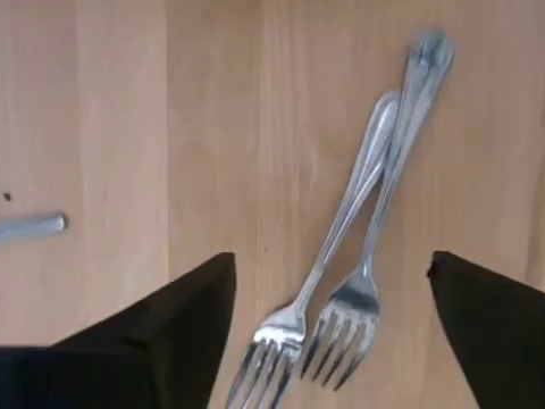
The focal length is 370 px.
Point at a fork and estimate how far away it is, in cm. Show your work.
Location: (352, 306)
Edge pixels: (329, 379), (443, 35)
Apparent size = √((443 - 329)² + (379 - 35)²) = 362 px
Actual size ≈ 18.6 cm
Distance from the camera = focal length × actual size / apparent size = 370 × 18.6 / 362 = 19.0 cm
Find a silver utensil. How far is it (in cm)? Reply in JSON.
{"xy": [36, 226], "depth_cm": 19.7}
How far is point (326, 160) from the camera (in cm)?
18.8
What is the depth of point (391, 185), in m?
0.185
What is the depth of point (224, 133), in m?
0.189
